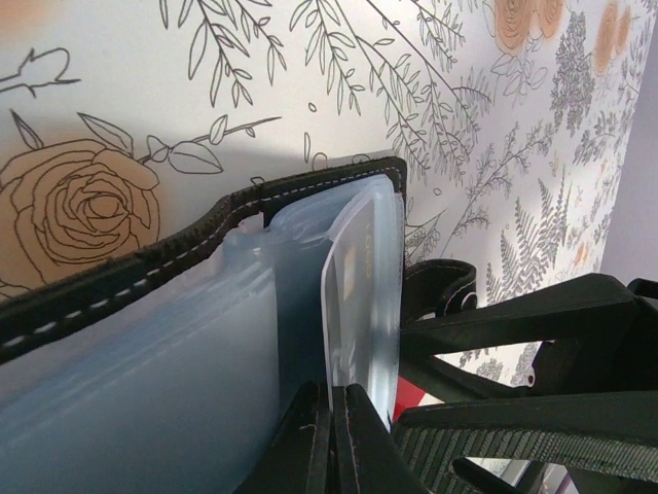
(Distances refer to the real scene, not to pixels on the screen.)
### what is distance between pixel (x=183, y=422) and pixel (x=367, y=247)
6.0 centimeters.

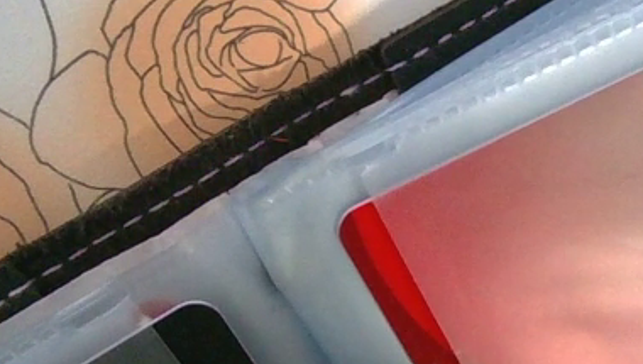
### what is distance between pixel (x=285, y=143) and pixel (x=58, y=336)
2.9 centimeters.

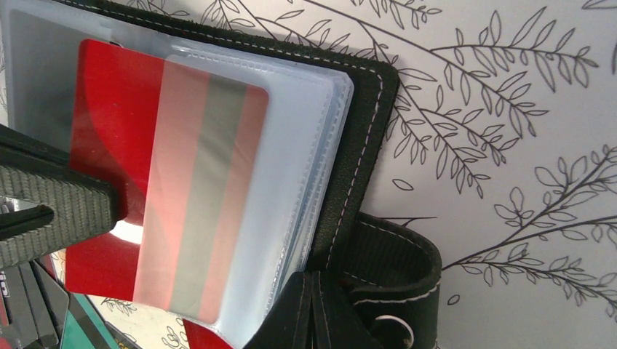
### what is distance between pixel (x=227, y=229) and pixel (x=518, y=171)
8.0 centimeters.

